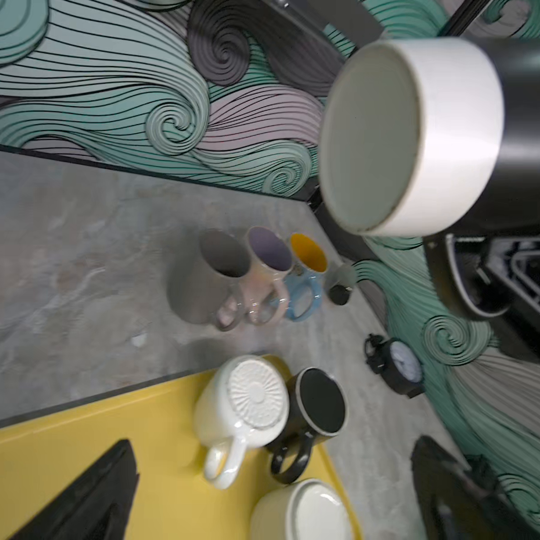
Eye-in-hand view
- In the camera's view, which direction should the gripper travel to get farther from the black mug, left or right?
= left
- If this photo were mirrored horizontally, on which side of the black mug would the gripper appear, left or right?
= right
